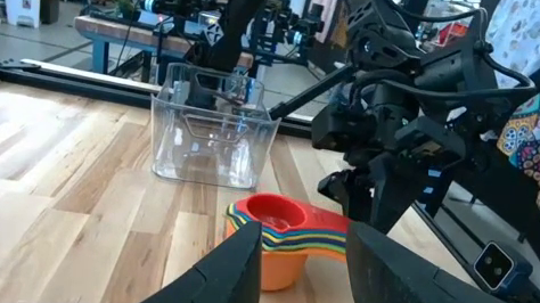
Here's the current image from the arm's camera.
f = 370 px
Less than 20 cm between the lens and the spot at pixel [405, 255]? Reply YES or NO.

YES

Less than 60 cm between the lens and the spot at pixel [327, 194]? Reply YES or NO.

YES

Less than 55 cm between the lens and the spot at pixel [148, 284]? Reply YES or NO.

YES

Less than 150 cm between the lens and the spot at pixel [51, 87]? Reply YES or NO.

YES

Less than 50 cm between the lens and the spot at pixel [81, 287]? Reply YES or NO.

YES

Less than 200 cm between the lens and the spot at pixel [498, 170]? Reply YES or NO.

NO

